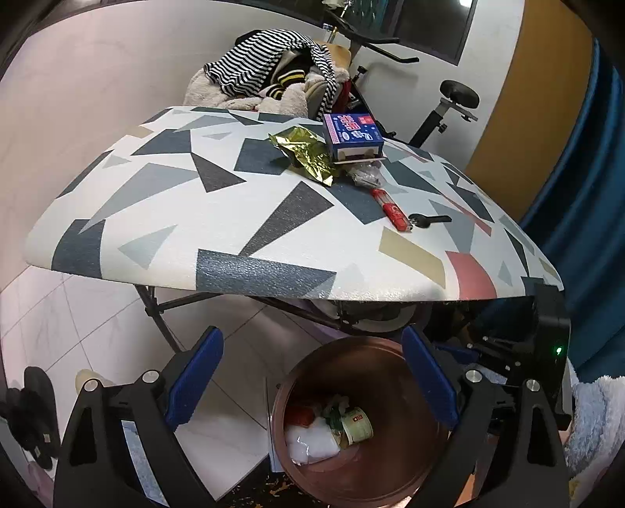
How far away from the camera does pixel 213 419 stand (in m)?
0.462

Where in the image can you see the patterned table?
[218, 219]

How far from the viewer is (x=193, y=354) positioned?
0.082 m

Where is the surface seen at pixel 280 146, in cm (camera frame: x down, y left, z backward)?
(-15.7, 4.2, -30.6)

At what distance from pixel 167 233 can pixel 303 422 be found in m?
0.418

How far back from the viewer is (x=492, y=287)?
0.255 meters

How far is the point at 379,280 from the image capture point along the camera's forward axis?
21.5 cm

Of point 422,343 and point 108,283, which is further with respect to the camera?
point 108,283

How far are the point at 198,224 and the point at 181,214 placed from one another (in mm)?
26

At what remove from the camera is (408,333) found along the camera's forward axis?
0.341 feet

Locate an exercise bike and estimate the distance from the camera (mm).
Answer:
(449,106), 817 mm

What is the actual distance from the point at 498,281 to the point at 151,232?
0.425 m

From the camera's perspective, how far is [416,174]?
459 millimetres

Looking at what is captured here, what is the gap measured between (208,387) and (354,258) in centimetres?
53.7

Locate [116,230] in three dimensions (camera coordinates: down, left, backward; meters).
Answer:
(-0.029, 0.192, -0.179)

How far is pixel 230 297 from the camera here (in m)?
0.729

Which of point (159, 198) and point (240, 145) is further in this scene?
point (240, 145)

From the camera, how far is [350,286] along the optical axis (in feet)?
0.676

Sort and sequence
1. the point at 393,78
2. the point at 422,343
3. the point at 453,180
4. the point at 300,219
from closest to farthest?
the point at 422,343 → the point at 300,219 → the point at 453,180 → the point at 393,78
